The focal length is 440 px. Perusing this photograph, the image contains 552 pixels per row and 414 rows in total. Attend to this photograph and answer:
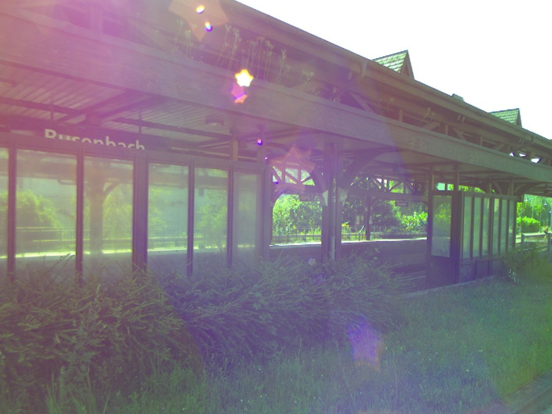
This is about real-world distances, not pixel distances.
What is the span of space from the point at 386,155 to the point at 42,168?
6990 millimetres

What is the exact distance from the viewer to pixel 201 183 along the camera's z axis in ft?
17.9

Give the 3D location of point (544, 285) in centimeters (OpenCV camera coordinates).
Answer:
(566, 160, 901)

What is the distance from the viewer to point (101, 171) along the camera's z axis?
4695 millimetres

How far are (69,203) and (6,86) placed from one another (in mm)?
1333

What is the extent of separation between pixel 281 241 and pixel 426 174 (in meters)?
15.8

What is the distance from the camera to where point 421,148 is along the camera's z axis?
8.05m

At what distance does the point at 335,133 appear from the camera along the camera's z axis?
6467mm

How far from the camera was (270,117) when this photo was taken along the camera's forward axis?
5.60m

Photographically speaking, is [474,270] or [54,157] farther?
[474,270]

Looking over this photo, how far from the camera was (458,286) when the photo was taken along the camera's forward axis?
9249 millimetres

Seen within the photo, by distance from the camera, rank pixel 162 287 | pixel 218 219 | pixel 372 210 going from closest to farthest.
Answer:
1. pixel 218 219
2. pixel 162 287
3. pixel 372 210

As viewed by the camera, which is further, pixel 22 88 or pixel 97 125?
pixel 97 125

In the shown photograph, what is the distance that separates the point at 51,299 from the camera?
10.3 metres

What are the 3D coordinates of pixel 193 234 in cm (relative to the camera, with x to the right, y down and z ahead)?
(-100, 33, 538)

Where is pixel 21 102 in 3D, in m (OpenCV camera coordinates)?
(-3.18, -1.25, 5.68)

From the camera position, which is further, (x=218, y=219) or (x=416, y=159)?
(x=416, y=159)

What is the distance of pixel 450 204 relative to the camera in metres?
10.7

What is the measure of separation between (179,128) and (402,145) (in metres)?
3.80

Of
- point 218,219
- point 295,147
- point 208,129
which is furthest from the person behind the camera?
point 295,147

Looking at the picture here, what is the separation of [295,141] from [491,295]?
4.62 metres

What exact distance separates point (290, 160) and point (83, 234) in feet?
20.8

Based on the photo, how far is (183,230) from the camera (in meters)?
5.29
